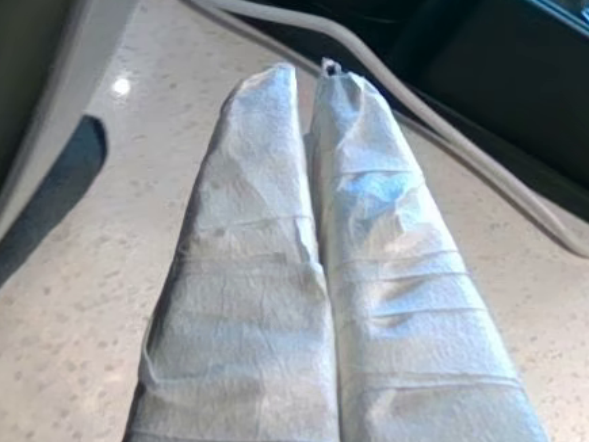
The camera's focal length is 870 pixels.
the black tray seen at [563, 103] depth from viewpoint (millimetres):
491
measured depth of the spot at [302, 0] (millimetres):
506
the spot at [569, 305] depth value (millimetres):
476
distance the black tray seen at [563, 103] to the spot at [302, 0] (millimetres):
157
